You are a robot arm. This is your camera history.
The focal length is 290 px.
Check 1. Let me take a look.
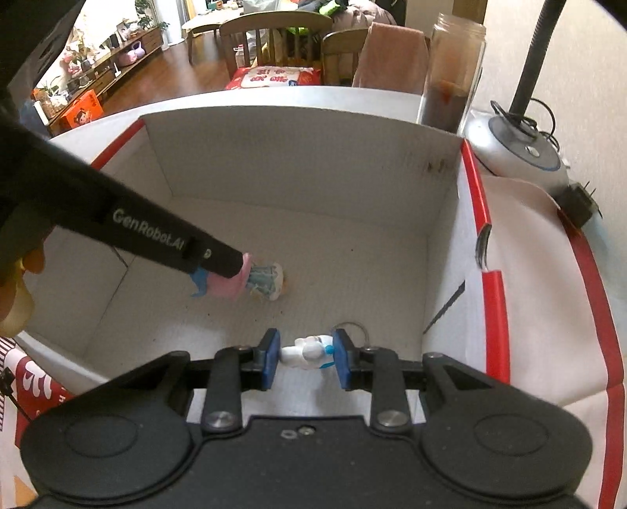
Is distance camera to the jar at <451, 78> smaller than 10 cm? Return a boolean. False
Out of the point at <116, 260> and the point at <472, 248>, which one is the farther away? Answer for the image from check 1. The point at <116, 260>
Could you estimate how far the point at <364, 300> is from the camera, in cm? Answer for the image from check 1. About 21.9 cm
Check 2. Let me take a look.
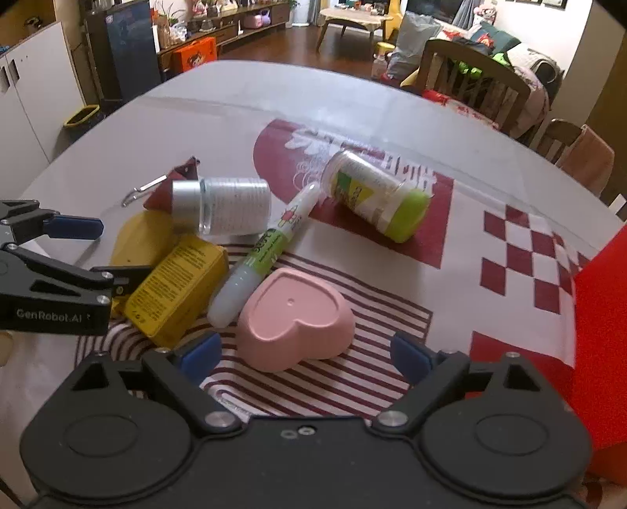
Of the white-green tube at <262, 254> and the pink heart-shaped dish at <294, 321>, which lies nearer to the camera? The pink heart-shaped dish
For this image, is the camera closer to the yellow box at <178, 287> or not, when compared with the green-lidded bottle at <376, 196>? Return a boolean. True
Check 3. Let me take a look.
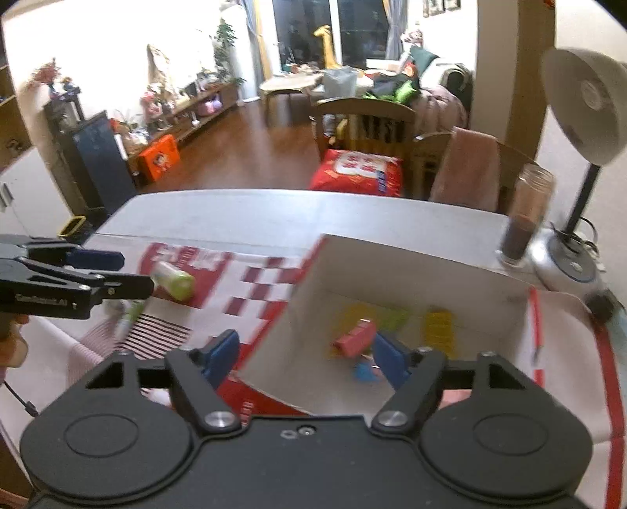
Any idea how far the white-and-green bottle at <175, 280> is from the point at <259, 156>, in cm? About 229.1 cm
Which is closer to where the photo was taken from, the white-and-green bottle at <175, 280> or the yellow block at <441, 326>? The yellow block
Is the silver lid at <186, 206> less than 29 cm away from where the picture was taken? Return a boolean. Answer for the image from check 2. True
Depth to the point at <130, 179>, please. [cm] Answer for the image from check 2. About 24.6 cm
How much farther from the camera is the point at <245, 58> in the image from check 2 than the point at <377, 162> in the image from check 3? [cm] 112.2 cm
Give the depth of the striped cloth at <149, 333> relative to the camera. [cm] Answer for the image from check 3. About 39.9 cm
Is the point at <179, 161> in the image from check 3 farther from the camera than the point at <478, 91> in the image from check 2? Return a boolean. True
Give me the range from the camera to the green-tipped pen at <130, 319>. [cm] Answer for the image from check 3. About 40.6 cm
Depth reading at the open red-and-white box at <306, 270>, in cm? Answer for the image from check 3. About 31.9 cm
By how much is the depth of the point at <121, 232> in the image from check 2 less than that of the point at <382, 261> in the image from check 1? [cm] 4.4 cm
